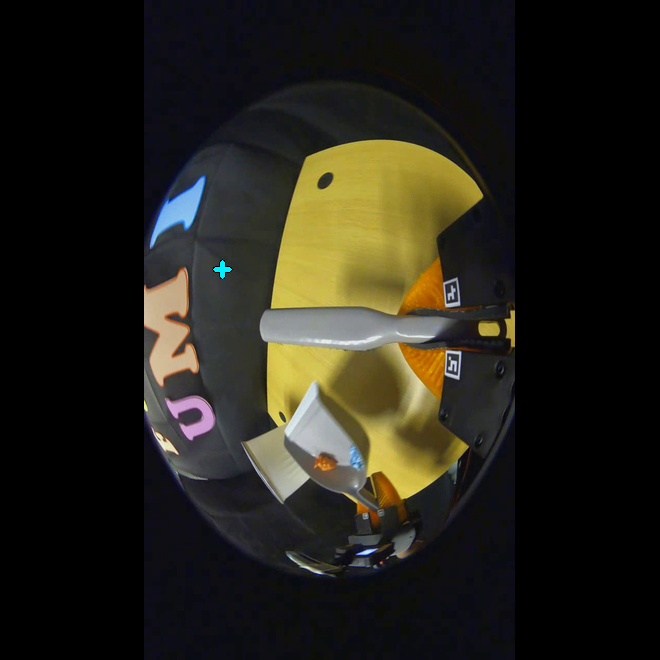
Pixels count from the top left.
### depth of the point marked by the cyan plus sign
~10.3 inches

